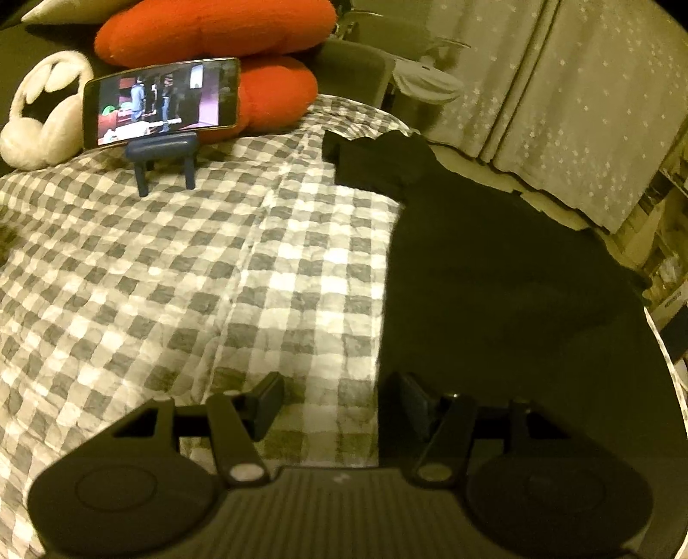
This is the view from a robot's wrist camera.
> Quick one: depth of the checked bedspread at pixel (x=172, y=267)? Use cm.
22.6 centimetres
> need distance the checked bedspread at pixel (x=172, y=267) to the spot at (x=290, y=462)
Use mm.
170 millimetres
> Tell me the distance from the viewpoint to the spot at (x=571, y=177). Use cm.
153.1 centimetres
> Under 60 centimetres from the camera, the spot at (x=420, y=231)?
Yes
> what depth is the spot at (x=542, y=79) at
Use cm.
118.8 centimetres
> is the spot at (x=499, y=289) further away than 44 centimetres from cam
No
